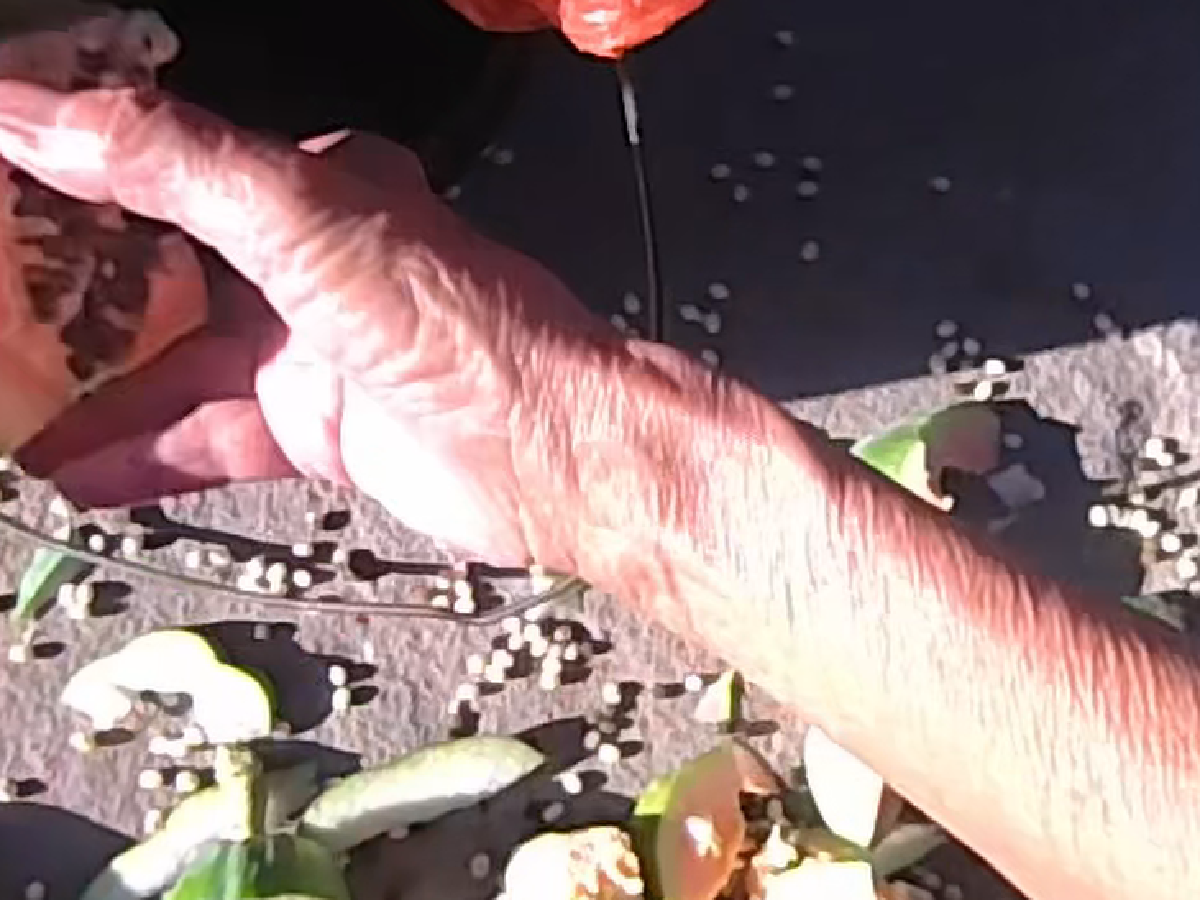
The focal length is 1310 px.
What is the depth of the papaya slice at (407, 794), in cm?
45.0
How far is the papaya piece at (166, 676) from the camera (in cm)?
44.8
